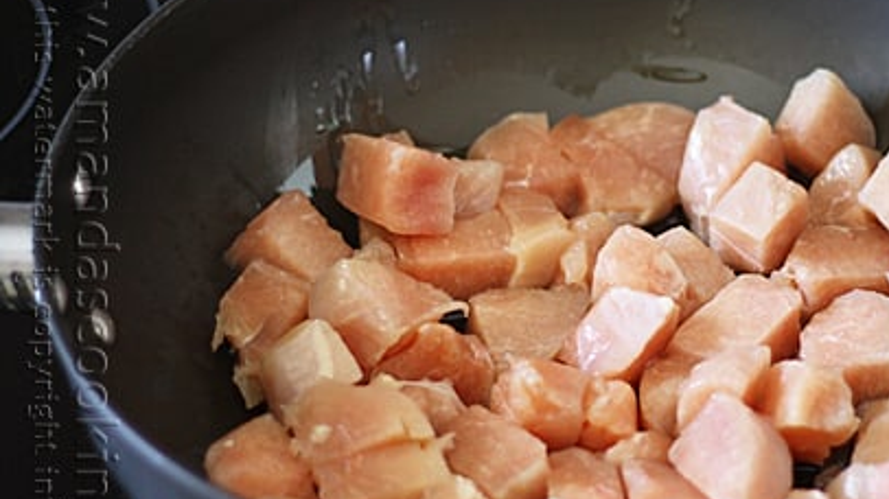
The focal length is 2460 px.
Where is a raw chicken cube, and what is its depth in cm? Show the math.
Position in the image: (375, 305)
Endpoints: (309, 300), (460, 309)
Apparent span = √((460 - 309)² + (309 - 300)²) = 151 px
Real span ≈ 4.3 cm
Distance = focal length × real span / apparent span = 2460 × 4.3 / 151 = 70.1 cm
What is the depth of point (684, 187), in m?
0.76
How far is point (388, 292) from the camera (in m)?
0.70
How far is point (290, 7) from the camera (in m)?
0.75
